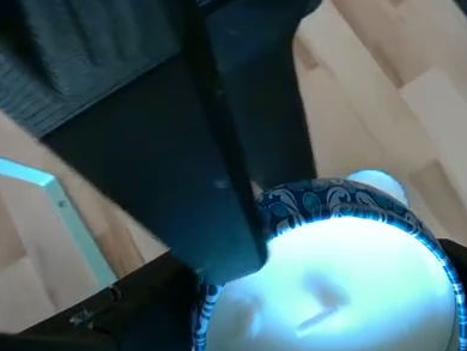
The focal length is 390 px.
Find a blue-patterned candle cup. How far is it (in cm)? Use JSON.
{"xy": [332, 332], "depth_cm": 9.5}
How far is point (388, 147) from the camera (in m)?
0.334
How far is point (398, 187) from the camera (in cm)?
29.7
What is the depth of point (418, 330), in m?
0.093
